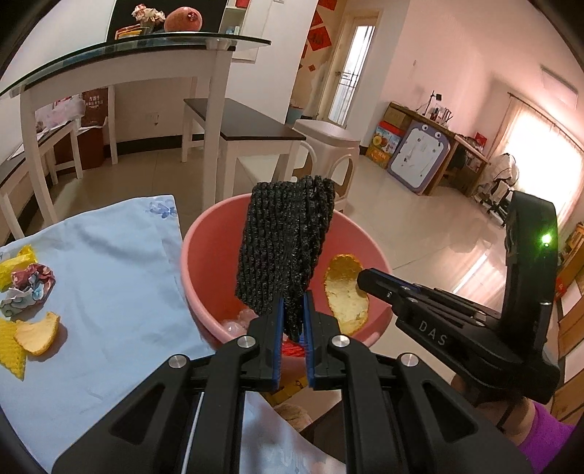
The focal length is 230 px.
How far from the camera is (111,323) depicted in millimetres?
144

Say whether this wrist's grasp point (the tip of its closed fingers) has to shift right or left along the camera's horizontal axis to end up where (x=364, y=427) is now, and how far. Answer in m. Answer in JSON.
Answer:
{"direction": "right", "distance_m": 0.018}

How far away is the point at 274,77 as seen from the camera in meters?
1.46

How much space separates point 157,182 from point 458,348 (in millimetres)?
1431

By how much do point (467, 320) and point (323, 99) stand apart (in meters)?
3.48

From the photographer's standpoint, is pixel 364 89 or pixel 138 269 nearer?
pixel 138 269

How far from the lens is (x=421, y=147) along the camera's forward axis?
72.89 inches

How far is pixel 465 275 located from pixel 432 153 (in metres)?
1.22

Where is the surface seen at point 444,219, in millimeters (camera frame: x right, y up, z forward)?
(1452, 197, 1794)

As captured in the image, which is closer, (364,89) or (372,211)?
(372,211)

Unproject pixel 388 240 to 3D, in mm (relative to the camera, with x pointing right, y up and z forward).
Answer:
(574, 0, 1266)

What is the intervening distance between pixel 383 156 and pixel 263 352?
257.1cm

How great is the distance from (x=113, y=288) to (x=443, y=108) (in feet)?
12.32

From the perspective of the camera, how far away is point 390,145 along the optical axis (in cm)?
213.2

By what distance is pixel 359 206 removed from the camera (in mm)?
1459

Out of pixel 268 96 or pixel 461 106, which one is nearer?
pixel 268 96

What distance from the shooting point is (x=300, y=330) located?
4.52 inches

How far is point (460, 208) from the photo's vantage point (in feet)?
7.35

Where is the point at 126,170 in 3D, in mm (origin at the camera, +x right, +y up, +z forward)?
(-1110, 466, 1143)

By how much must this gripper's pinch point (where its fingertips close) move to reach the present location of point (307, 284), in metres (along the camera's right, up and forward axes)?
(0.008, 0.011, -0.013)

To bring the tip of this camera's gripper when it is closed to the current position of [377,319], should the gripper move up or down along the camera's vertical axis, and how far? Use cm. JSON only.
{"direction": "down", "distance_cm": 4.2}

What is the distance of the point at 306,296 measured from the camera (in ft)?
0.38

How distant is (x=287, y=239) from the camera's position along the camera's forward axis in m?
0.12

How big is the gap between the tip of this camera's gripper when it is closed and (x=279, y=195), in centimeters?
6.2

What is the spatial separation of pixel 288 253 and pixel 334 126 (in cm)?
111.2

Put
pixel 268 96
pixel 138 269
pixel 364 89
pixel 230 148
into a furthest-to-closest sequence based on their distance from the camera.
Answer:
pixel 364 89 → pixel 268 96 → pixel 230 148 → pixel 138 269

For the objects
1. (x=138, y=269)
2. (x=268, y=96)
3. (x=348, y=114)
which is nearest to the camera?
(x=138, y=269)
